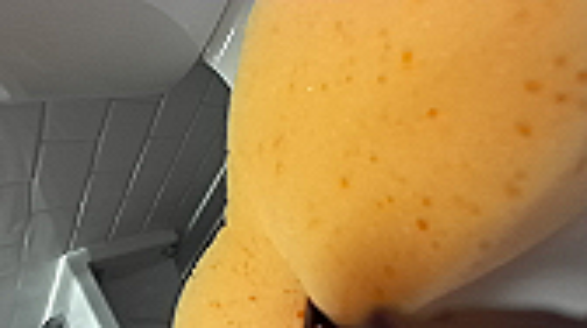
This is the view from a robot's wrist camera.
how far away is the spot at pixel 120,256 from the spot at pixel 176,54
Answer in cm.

Roughly 63.4 centimeters

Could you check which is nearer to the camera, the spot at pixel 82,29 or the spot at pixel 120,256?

The spot at pixel 82,29

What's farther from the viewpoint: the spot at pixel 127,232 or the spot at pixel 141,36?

The spot at pixel 127,232

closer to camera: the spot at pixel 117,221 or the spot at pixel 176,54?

The spot at pixel 176,54

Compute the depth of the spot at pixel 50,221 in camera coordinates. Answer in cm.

Roughly 55.7 centimeters

